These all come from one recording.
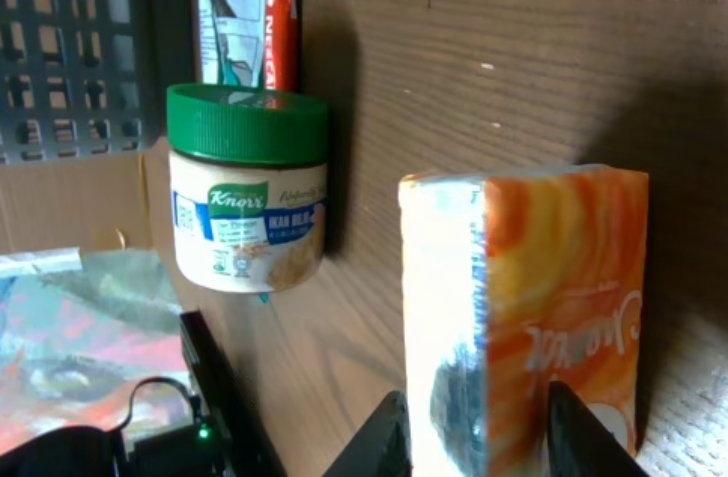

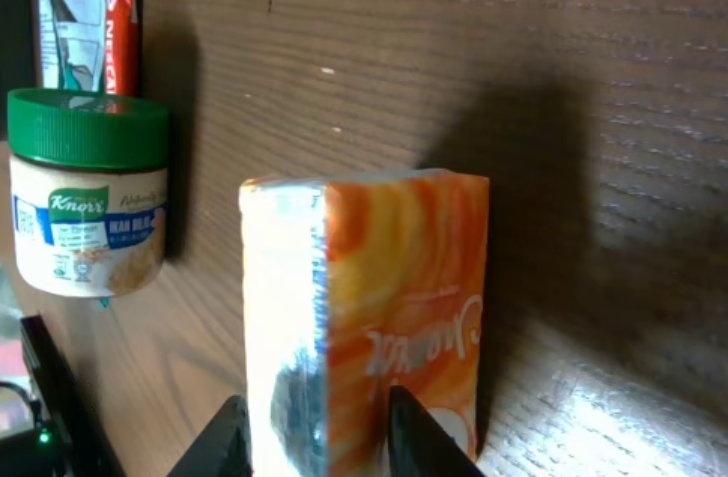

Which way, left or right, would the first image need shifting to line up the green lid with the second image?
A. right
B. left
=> B
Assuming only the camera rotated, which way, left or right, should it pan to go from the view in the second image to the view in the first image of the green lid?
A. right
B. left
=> B
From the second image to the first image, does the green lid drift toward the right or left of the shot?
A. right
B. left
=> A
